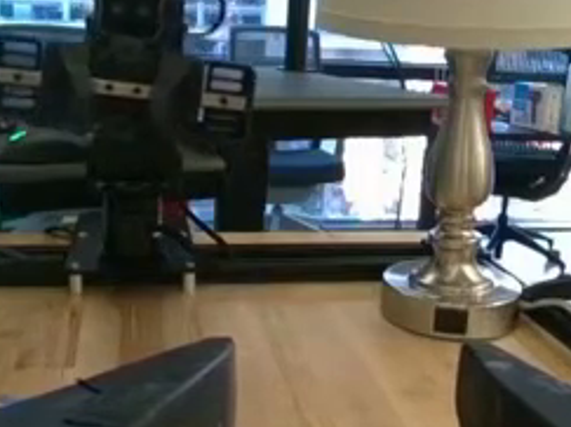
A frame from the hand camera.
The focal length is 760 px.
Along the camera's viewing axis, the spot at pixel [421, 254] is 82.5 centimetres out.
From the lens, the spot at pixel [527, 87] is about 255.1 centimetres away.
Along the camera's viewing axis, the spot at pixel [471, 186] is 64.6 centimetres out.
